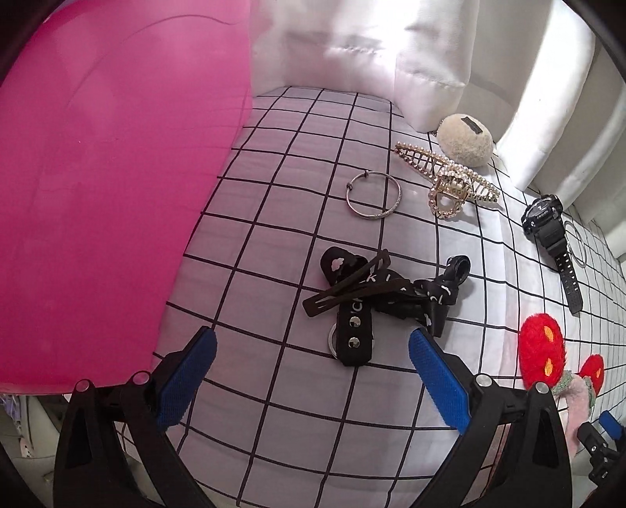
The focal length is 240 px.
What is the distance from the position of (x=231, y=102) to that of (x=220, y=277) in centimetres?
15.4

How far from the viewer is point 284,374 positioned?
136 mm

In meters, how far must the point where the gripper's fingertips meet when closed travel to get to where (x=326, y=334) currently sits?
0.02

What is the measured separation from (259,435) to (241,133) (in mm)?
270

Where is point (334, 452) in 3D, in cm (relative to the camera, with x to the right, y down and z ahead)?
(1.3, 11.8, 11.4)

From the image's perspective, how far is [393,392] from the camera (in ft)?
0.43

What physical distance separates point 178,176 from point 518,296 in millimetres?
284

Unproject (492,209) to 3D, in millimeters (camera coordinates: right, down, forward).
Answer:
(182, -53, 192)

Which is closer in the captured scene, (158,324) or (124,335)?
(124,335)

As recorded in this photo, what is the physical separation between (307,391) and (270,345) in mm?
37

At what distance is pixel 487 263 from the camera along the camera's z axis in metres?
0.17

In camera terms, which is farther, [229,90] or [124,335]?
[229,90]

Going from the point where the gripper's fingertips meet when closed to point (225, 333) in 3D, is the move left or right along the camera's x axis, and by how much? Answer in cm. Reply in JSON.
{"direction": "left", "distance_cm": 5.7}

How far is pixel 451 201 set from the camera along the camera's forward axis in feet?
0.60

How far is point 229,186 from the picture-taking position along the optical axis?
0.637 feet

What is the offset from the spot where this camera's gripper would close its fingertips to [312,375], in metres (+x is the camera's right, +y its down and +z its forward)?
(0.000, 0.035, 0.006)

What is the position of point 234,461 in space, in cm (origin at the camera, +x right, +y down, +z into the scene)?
(-5.1, 12.8, 10.8)

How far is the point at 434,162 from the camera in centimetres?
20.7

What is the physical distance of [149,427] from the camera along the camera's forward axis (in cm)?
4.3

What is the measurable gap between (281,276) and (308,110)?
204mm

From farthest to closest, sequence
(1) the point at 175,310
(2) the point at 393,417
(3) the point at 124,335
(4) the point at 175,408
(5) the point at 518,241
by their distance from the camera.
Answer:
(5) the point at 518,241, (1) the point at 175,310, (2) the point at 393,417, (3) the point at 124,335, (4) the point at 175,408

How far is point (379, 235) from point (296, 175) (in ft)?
0.29

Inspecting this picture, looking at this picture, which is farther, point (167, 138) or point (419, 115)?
point (419, 115)

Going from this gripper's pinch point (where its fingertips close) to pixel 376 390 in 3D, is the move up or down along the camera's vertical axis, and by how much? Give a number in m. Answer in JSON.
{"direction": "down", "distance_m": 0.046}

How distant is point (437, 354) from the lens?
84 millimetres

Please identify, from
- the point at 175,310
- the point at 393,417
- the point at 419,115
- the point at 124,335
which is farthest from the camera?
the point at 419,115

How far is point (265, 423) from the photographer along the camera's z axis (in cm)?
12.2
